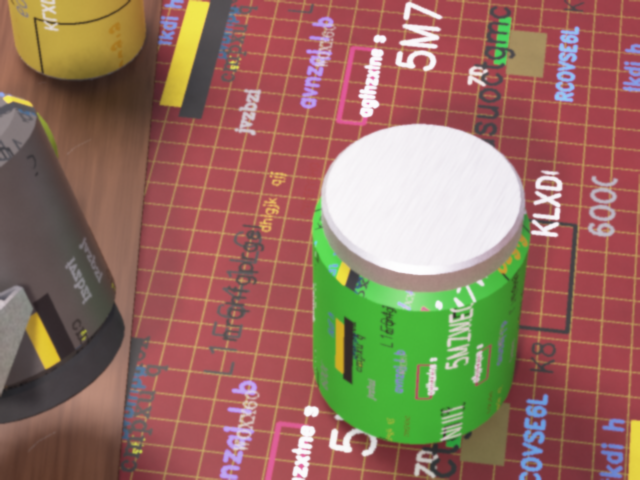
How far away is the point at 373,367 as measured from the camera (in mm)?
785

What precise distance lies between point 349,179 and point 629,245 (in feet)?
0.609

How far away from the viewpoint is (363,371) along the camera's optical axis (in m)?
0.790

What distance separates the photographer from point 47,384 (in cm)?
73.9

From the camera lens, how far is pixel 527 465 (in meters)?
0.817

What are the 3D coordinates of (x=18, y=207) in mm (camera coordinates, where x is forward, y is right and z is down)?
(709, -110, -12)

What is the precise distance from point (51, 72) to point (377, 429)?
268 millimetres

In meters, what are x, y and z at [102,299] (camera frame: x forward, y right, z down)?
(0.749, -0.084, 0.023)

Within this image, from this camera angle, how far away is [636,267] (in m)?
0.890

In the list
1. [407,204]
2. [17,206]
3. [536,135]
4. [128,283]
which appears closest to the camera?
[17,206]

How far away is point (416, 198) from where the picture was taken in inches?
30.05

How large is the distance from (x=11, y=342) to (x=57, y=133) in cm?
26.1

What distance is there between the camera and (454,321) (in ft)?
2.489

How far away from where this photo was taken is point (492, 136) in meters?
0.945

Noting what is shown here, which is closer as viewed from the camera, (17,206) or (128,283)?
(17,206)

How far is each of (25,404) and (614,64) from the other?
38.4 cm

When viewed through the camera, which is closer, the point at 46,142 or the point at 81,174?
the point at 46,142
